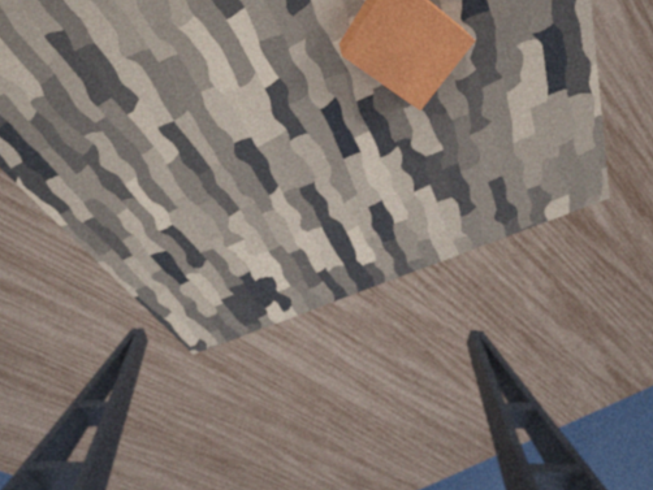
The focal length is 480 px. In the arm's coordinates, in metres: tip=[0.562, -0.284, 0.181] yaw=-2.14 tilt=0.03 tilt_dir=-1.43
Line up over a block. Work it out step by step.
Block: at (405, 40)
Where the gripper would land: (301, 88)
Error right in the image ≈ 0.044 m
Error up in the image ≈ 0.026 m
Image right, in the arm's axes = (cos(yaw), sin(yaw)) = (cos(-2.14), sin(-2.14)) = (-0.539, -0.842)
Image up, in the arm's axes = (-sin(yaw), cos(yaw)) = (0.842, -0.539)
Move = error right × image right + error up × image up = 0.044 × (-0.539, -0.842) + 0.026 × (0.842, -0.539) = (-0.002, -0.051) m
Target = tip + move = (0.562, -0.284) + (-0.002, -0.051) = (0.560, -0.335) m
Distance to move = √((-0.002)² + (-0.051)²) = 0.051 m
Lined up before moving (within 0.02 m)? 0.051 ≥ 0.02, so no
